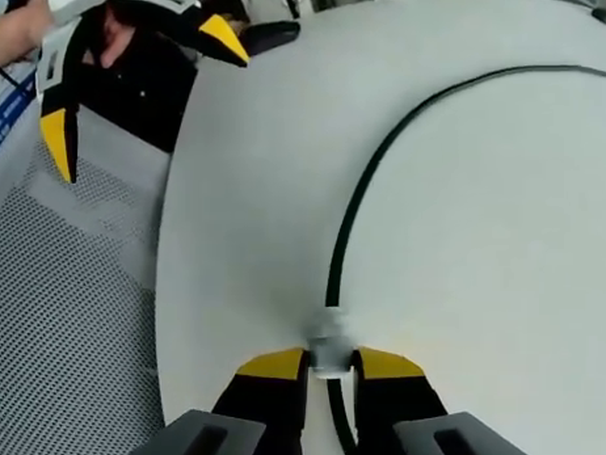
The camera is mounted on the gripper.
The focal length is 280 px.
Q1. Camera distance of point (521, 237) (cm)? Digits only.
A1. 11.9

Q2. Along the viewing direction, how far away is point (530, 147) (cm)? Digits only.
A2. 14.2

Q3. point (319, 386) further than 24 centimetres from cam
Write 1 for yes and 0 for no.
A3. 0

Q4. How far from point (193, 25) is point (426, 196) (cm)? Digits only.
A4. 19.7

Q5. what is distance of point (134, 185) to the camera
(in cm) Digits only.
A5. 22.2

Q6. How far from point (530, 147) is point (134, 185) (cm)? Digits only.
A6. 32.8

